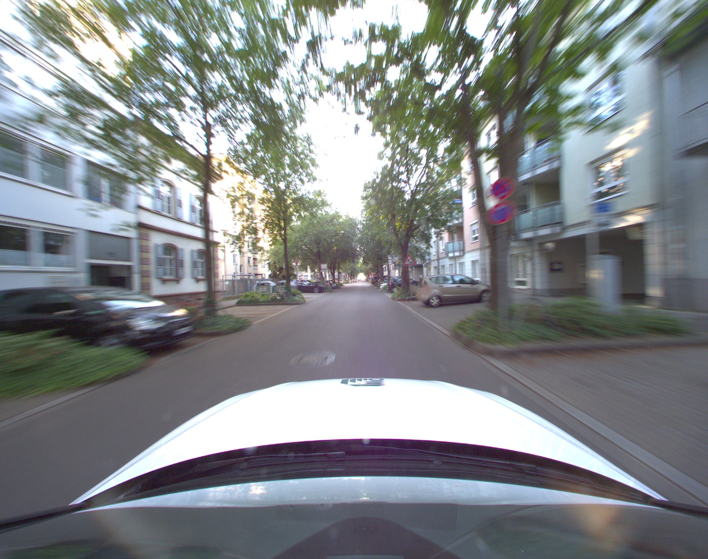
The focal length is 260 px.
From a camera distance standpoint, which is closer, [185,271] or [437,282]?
[437,282]

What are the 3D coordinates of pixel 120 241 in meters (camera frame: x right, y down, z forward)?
(-10.93, -1.66, 12.13)

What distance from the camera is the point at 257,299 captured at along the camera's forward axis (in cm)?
1823

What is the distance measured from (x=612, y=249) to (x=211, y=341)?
18462 millimetres

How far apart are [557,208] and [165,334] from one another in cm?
1485

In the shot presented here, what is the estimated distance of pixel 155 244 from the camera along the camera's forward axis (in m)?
14.0

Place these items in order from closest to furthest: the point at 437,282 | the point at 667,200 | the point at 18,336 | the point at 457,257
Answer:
the point at 18,336 < the point at 667,200 < the point at 437,282 < the point at 457,257

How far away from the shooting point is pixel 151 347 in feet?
18.7

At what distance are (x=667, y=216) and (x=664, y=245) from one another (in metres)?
0.84

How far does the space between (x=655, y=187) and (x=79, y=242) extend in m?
19.9

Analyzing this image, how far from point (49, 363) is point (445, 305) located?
13.1m

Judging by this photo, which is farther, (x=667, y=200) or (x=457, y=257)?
(x=457, y=257)

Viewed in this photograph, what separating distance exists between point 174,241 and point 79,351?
12672 millimetres

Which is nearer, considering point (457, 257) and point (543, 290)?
point (543, 290)

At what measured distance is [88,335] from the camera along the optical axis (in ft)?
18.3

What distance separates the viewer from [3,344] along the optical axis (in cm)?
485

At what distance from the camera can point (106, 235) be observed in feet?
37.8

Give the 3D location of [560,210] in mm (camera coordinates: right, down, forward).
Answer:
(8794, -2919, 11569)

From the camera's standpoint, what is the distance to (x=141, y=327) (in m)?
5.77

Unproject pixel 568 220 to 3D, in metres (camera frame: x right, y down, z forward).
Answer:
(9.01, -2.46, 11.38)

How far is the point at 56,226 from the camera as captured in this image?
9575 mm

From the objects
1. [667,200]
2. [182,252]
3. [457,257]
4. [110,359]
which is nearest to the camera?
[110,359]

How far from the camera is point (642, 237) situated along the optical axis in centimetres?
862
